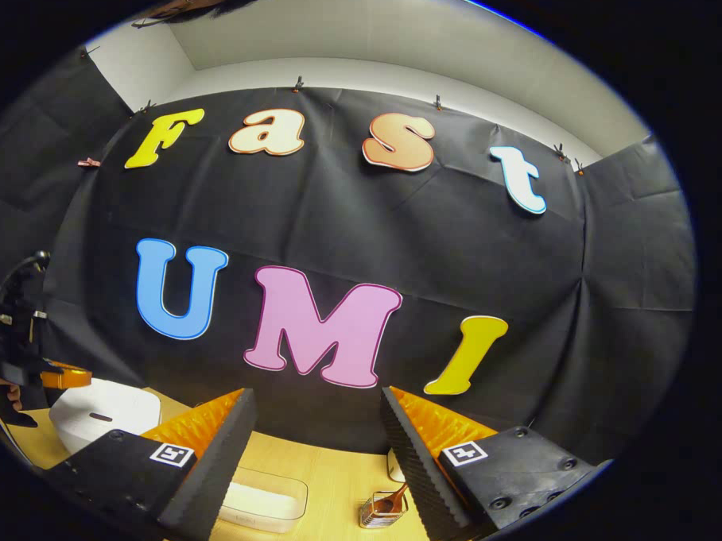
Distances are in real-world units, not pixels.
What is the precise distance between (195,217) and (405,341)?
693mm

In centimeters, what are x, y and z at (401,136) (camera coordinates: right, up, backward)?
(14.8, 47.2, -69.6)

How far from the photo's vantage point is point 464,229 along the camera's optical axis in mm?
649

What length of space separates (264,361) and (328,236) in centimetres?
40.3

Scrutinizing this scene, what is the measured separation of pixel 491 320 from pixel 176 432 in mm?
727

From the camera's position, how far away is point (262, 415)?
2.079 feet

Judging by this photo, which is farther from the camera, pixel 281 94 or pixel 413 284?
pixel 281 94

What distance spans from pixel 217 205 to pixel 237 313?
345 millimetres

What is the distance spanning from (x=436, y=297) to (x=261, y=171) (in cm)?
60.8

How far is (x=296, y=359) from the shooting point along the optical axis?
0.60m

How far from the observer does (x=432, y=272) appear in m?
0.64

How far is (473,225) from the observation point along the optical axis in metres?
0.65

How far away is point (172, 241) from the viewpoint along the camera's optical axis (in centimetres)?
57.6

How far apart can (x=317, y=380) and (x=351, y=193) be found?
569mm

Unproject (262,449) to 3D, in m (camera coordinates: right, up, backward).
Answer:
(-0.270, -0.625, -0.560)

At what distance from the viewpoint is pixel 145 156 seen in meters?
0.57

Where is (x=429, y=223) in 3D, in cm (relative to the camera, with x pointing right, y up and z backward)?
(18.2, 13.7, -64.4)

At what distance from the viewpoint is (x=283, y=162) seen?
641mm

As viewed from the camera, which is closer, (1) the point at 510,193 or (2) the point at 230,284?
(2) the point at 230,284

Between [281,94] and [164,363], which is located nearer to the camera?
[164,363]

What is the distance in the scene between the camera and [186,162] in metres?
0.59
